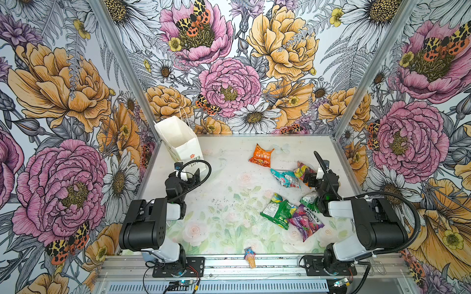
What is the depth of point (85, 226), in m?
0.678
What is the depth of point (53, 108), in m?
0.563
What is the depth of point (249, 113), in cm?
114.7
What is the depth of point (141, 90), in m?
1.007
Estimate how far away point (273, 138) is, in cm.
123.9
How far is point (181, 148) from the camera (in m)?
0.831
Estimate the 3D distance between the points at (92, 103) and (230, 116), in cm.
67.4
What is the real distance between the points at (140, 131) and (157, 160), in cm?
19.4
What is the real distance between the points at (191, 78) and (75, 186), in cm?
68.0
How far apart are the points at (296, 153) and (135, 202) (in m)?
0.898
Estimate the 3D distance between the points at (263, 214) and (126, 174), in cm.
69.9
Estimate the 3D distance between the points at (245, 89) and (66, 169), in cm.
83.0
